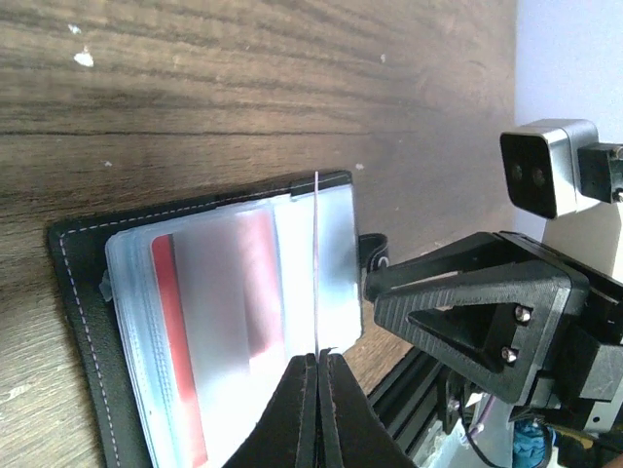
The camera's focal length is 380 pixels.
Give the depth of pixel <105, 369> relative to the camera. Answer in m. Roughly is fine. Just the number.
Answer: 0.11
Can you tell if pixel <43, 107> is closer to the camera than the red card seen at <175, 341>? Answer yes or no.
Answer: Yes.
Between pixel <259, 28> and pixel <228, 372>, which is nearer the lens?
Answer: pixel <228, 372>
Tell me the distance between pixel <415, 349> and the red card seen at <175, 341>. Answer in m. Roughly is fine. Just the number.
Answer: 0.25
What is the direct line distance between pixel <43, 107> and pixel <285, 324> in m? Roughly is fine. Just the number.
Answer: 0.12
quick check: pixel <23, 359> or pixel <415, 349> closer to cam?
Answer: pixel <23, 359>
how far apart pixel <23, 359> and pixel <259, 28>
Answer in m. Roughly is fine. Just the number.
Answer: 0.15
